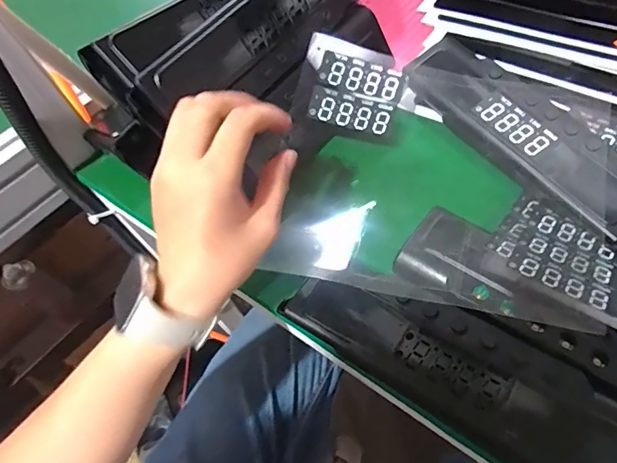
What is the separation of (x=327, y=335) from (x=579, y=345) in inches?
6.73

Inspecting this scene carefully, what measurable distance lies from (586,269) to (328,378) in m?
0.360

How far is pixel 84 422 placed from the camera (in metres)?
0.315

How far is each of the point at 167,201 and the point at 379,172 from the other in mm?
203

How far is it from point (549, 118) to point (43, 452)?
0.457 m

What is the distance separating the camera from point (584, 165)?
1.091ft

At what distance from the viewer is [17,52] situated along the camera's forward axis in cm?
39.3

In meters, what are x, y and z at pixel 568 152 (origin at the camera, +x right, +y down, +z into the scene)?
(0.214, -0.066, 0.342)

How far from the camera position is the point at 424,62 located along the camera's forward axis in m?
0.410

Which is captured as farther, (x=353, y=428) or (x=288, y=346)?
(x=353, y=428)

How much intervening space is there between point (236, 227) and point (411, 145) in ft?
0.723

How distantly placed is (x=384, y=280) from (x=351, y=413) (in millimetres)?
837

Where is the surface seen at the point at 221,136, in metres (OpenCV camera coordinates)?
(-0.047, -0.053, 0.262)

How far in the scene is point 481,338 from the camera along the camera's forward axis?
0.283 metres

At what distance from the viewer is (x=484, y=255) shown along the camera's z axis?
31.2cm

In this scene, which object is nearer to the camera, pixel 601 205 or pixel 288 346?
pixel 601 205

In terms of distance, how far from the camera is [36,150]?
47.8 cm

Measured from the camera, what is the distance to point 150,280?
281 millimetres

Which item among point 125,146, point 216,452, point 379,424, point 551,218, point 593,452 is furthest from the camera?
point 379,424

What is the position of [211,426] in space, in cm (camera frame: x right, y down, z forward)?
(-10.4, 21.5, 50.2)

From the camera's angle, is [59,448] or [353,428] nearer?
[59,448]

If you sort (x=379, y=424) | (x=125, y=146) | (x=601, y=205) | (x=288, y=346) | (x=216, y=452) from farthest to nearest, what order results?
(x=379, y=424) > (x=288, y=346) > (x=216, y=452) > (x=125, y=146) > (x=601, y=205)

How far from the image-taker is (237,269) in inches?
10.99
